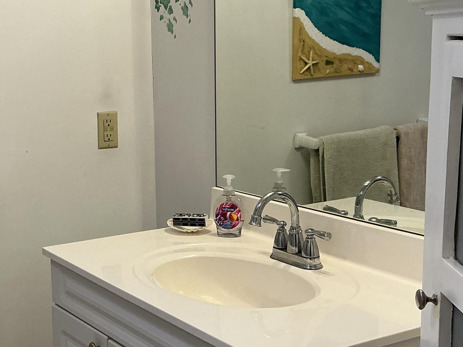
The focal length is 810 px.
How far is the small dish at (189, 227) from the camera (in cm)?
219.7
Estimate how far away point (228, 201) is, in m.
2.11
